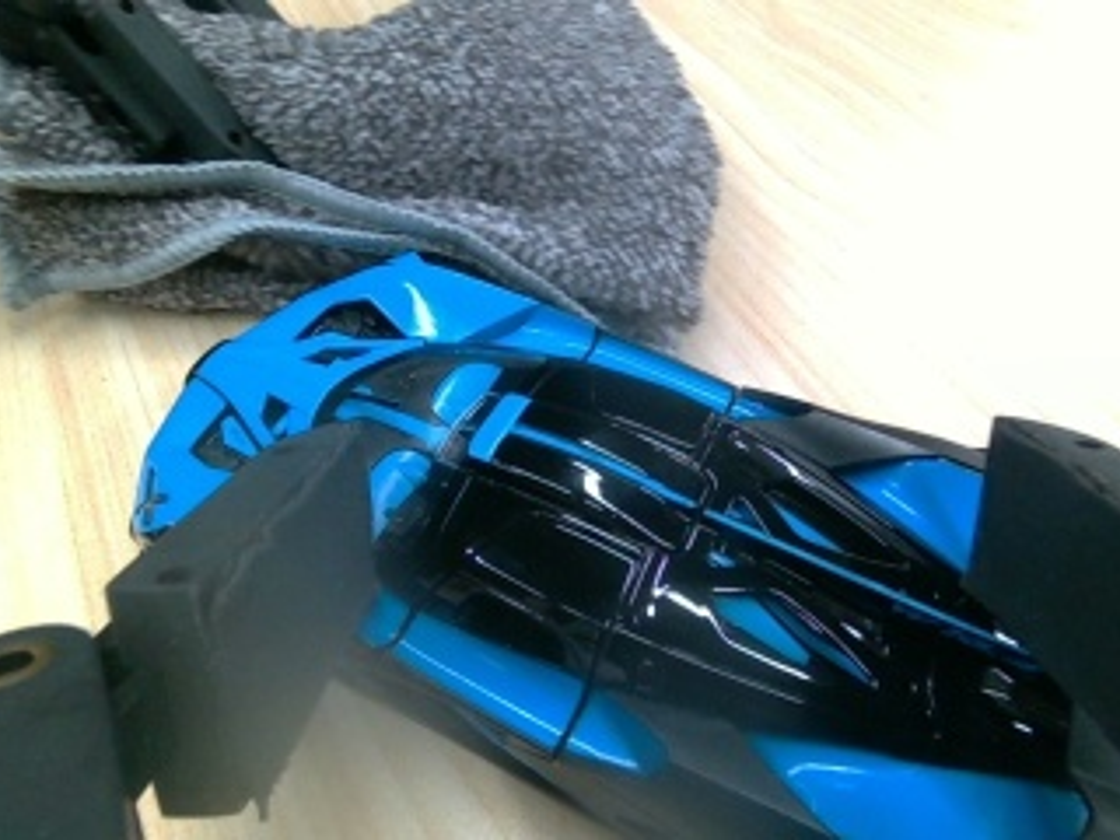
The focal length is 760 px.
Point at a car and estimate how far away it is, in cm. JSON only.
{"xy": [666, 600], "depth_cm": 8.1}
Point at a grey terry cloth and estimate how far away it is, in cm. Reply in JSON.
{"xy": [481, 127], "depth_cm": 13.8}
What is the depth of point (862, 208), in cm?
19.0
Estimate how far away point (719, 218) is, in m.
0.186
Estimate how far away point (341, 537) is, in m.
0.077
